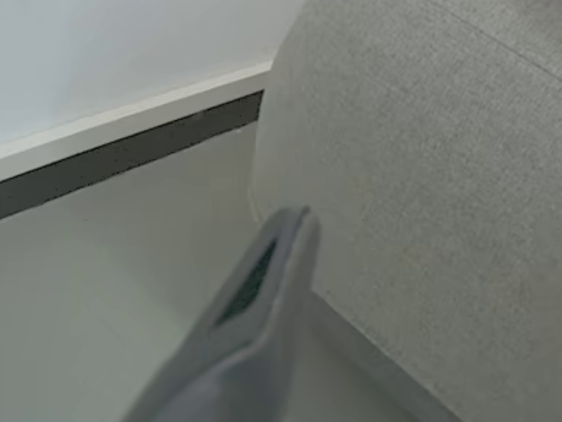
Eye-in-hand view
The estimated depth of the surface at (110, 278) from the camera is 608 millimetres.
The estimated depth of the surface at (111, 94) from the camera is 643 millimetres.
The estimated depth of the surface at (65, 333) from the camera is 566 millimetres.
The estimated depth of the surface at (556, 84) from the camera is 328 millimetres.
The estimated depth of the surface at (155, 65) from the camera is 655 millimetres.
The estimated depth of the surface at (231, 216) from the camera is 676 millimetres.
